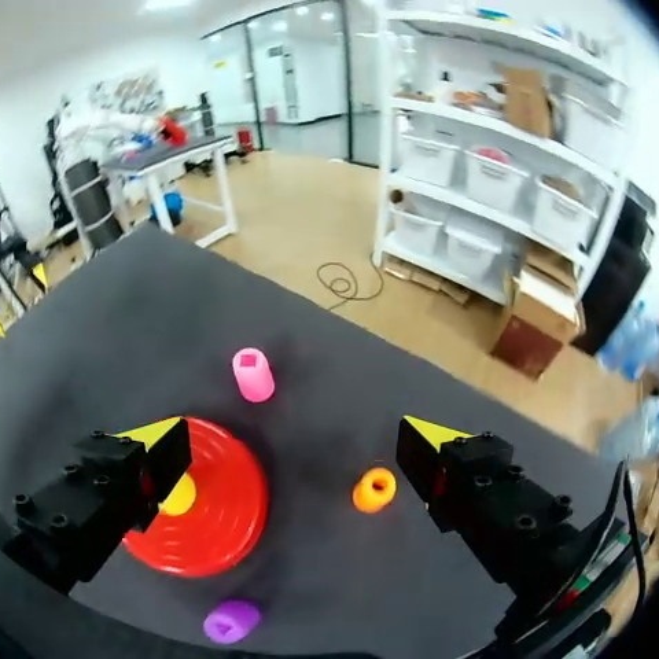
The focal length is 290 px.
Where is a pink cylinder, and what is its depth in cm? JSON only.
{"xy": [251, 367], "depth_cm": 28.8}
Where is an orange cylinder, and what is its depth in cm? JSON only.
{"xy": [376, 488], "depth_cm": 21.0}
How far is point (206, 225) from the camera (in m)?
2.155
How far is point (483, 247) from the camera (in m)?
1.250
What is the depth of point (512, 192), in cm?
96.2
